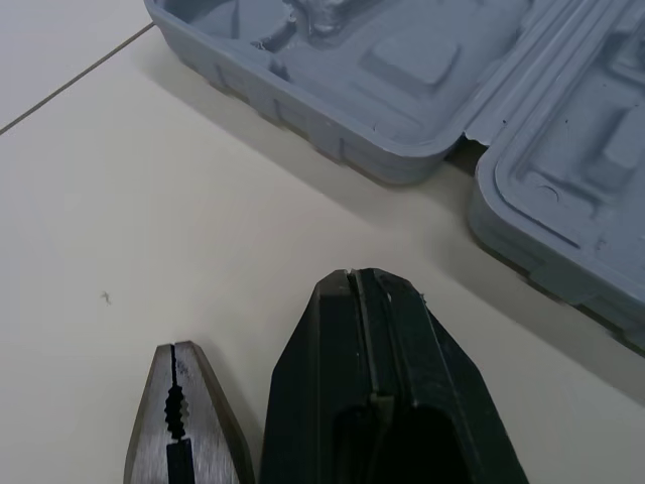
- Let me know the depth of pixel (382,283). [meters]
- About 0.076 meters.
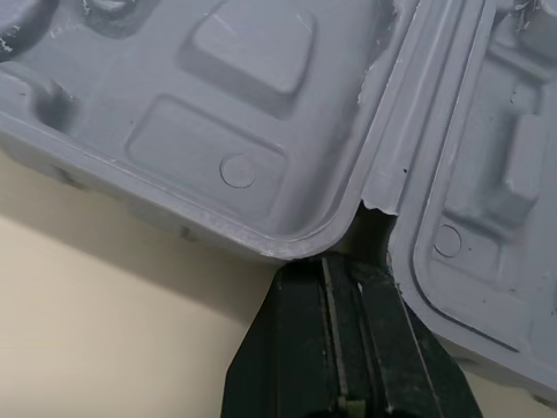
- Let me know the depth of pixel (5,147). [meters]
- About 0.083 meters.
